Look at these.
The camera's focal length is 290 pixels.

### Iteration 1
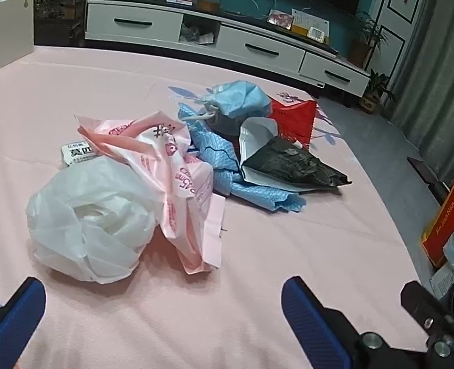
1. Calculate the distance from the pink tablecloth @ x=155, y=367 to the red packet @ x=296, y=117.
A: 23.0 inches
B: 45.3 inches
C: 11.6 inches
C
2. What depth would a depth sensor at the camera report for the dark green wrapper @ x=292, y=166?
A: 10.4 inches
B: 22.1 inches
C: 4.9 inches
A
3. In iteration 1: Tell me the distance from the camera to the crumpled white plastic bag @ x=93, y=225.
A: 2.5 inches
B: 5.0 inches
B

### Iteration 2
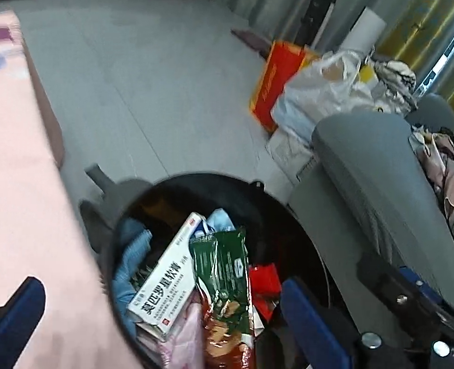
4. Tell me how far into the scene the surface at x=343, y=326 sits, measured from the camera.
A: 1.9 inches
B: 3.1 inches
B
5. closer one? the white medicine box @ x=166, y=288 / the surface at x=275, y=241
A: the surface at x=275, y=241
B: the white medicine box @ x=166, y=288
B
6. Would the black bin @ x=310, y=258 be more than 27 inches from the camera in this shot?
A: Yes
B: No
B
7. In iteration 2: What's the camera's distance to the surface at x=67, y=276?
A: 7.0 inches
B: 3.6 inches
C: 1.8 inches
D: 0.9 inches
A
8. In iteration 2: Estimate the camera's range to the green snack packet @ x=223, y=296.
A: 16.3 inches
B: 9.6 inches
B
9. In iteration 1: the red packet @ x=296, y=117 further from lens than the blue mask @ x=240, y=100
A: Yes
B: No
A
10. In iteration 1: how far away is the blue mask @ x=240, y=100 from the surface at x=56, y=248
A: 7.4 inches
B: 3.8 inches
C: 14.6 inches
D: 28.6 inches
A
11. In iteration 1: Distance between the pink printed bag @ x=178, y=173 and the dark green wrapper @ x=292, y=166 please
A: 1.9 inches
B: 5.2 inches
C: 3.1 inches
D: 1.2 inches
B
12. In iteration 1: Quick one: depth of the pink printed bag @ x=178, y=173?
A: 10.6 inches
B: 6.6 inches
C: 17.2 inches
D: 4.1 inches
B
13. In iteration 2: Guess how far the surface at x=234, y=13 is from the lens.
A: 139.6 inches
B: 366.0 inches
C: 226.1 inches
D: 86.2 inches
D
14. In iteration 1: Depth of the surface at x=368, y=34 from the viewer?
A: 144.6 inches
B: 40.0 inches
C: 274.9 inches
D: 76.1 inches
D
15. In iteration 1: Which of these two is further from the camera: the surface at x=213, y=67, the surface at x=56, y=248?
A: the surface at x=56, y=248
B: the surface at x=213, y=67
B
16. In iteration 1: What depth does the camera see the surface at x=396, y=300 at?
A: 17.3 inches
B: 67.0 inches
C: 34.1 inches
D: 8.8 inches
D
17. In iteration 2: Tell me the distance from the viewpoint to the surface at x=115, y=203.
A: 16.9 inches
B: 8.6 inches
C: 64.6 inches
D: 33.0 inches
A
